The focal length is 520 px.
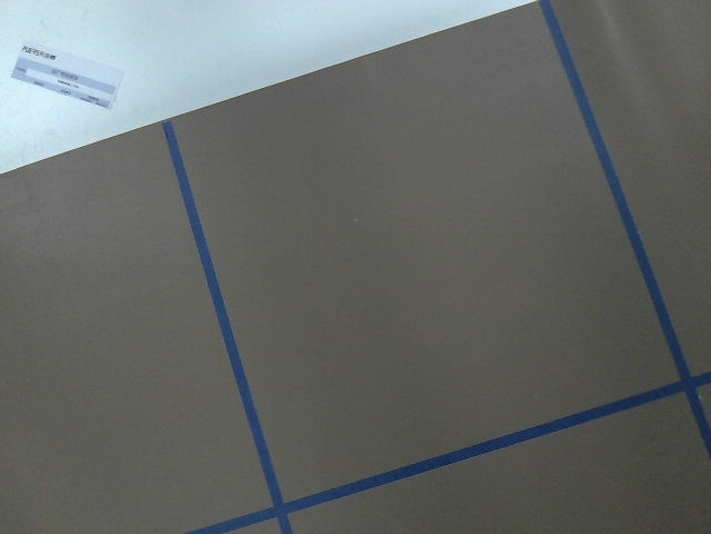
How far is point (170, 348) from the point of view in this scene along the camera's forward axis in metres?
0.504

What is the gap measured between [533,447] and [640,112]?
33.9 centimetres

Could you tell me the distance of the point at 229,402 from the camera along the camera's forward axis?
1.635ft

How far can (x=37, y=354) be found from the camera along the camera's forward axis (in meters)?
0.509

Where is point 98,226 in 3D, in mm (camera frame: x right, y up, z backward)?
(-257, 43, -516)

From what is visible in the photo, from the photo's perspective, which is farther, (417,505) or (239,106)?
(239,106)

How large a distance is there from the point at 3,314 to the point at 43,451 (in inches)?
5.56

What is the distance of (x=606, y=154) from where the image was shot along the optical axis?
0.500 meters

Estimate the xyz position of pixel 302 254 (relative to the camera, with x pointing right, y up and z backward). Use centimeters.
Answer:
(-5.2, 1.4, -50.5)

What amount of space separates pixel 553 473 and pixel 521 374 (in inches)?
3.76

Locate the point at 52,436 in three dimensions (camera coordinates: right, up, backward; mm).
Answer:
(-296, -164, -503)

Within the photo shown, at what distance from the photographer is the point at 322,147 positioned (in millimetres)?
512

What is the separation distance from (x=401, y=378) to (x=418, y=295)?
0.267 ft

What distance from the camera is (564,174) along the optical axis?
0.500m

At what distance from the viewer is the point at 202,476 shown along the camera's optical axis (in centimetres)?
49.4

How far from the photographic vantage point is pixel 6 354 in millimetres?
511

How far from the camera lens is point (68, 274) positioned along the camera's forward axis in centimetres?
51.4

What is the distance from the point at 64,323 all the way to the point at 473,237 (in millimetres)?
411

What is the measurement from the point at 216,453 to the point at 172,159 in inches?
11.49
